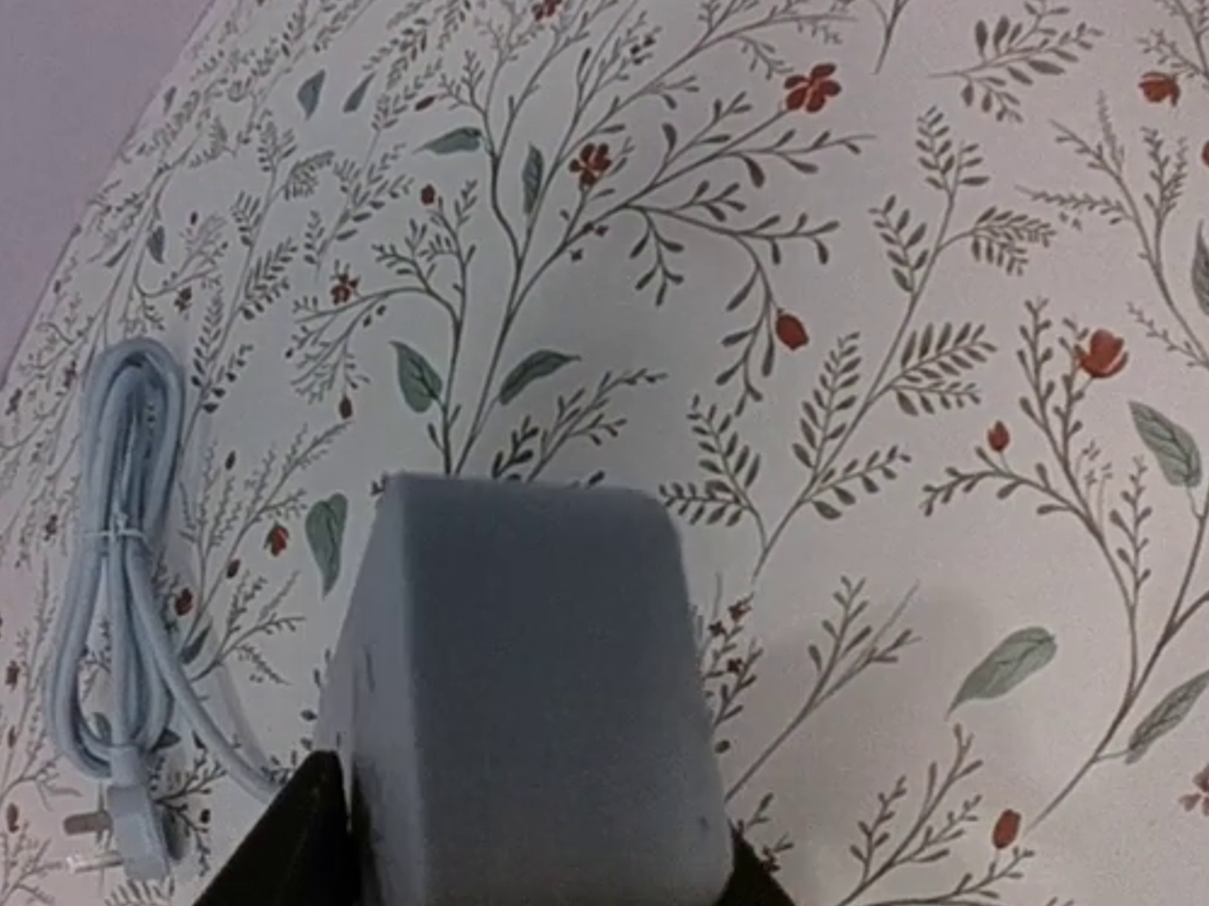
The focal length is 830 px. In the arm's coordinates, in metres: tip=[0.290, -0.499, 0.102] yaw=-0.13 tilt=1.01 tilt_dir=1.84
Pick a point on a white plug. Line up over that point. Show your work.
White plug: pixel (514, 723)
Going straight down, the gripper lands at: (730, 768)
Offset right in the picture ~ 0.021 m, after correcting for the viewing angle (in raw pixels, the point is left of the landing spot)
Offset up in the picture ~ 0.009 m
Picture right, in the arm's axes = (cos(yaw), sin(yaw)) = (cos(-0.13), sin(-0.13)) = (0.992, -0.130)
Picture up, in the arm's axes = (-sin(yaw), cos(yaw)) = (0.130, 0.992)
Move = offset right * picture right + offset up * picture up = 0.021 * (0.992, -0.130) + 0.009 * (0.130, 0.992) = (0.022, 0.006) m
Goal = tip + move = (0.290, -0.499) + (0.022, 0.006) = (0.312, -0.493) m
Length of the move = sqrt(0.022**2 + 0.006**2) = 0.023 m
Lined up before the move (within 0.02 m)? 0.023 >= 0.02, so no
